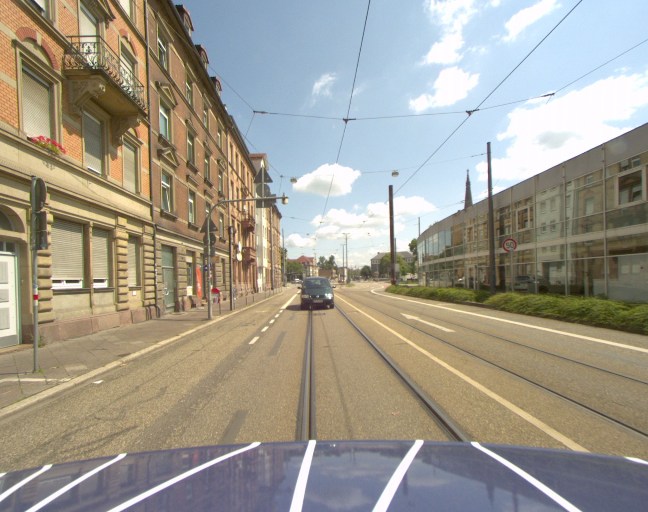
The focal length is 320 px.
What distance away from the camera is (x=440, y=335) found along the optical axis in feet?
28.7

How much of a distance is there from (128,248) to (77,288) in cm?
303

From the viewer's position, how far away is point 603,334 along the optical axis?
27.9 ft

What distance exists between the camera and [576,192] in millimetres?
16489

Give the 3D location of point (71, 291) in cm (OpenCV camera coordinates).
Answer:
(-749, 106, 900)

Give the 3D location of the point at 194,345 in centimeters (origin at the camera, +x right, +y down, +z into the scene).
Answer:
(-357, 247, 835)

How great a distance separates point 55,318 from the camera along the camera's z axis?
8.10 m

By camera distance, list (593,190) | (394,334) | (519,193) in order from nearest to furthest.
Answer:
(394,334) → (593,190) → (519,193)

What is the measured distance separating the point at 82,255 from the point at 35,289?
7.34 feet

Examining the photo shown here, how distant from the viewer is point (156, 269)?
13.5m

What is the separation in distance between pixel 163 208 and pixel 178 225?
1.08m

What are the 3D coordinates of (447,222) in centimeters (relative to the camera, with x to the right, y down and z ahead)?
(1181, -313, 3143)

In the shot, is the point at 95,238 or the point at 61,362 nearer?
the point at 61,362

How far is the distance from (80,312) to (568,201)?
21533mm

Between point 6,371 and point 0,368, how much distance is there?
16.8 inches

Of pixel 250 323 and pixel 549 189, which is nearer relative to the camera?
pixel 250 323

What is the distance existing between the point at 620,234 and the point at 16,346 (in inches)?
831

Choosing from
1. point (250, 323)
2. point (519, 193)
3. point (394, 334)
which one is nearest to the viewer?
point (394, 334)

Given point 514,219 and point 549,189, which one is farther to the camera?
point 514,219

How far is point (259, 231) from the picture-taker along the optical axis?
41.1 m

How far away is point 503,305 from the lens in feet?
44.7

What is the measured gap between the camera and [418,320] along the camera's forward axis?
38.8ft

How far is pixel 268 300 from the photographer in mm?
26563
